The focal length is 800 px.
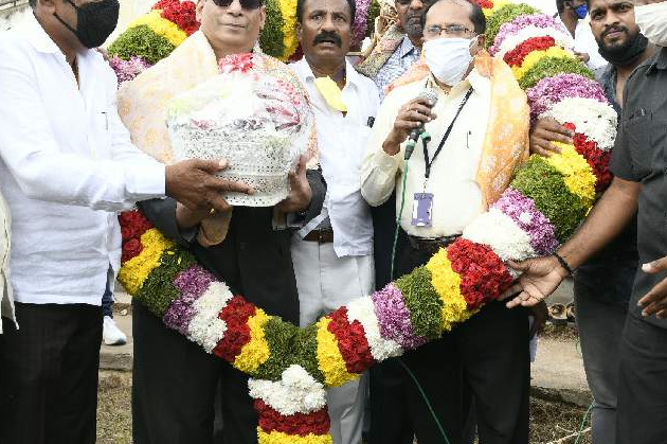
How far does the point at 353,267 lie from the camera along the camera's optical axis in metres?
3.91

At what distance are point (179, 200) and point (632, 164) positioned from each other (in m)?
1.70

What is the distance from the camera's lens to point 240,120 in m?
2.91

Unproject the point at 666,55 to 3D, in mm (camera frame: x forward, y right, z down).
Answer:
(2829, 1197, -598)

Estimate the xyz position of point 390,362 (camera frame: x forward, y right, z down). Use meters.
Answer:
(3.91, 0.28, 0.68)

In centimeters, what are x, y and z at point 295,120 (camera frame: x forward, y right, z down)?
(305, -14, -39)

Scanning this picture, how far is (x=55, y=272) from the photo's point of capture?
304cm

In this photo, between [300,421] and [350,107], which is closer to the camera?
[300,421]

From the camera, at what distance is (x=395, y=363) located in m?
3.89

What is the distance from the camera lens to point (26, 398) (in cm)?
304

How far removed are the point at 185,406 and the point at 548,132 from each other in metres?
1.94

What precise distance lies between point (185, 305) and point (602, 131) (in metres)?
1.89

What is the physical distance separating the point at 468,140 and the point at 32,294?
72.4 inches

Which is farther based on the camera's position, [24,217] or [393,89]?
[393,89]

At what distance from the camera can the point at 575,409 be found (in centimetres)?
538

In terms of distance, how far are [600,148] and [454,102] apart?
0.66 m

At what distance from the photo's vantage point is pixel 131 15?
39.6ft

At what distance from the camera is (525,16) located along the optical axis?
3.97m

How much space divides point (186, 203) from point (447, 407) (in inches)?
58.9

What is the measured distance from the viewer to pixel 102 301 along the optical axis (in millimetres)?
3193

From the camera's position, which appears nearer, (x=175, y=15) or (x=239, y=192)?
(x=239, y=192)
